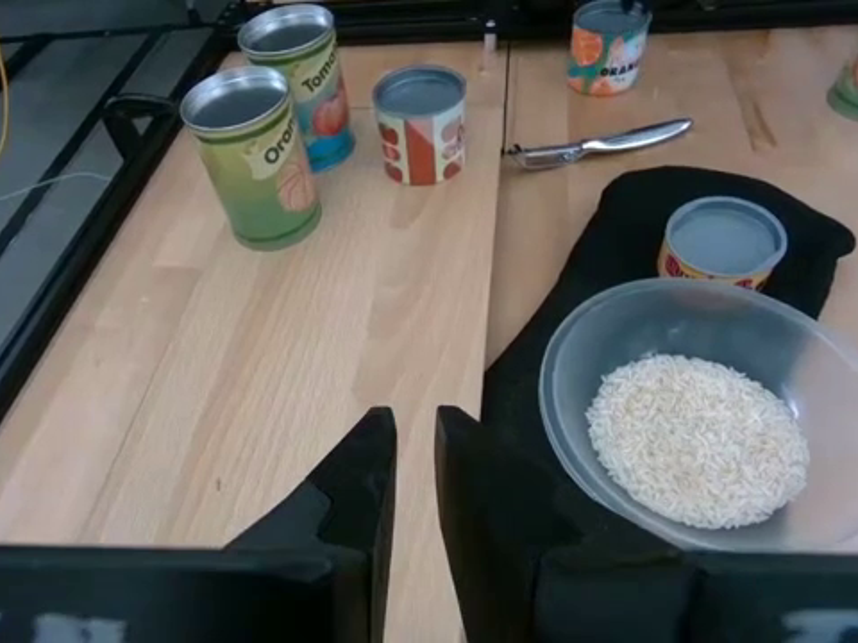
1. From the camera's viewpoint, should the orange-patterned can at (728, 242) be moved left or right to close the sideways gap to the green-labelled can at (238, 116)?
Left.
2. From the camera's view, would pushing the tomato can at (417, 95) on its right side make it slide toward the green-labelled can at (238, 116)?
Yes.
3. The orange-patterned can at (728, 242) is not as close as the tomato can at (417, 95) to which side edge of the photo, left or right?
Left.
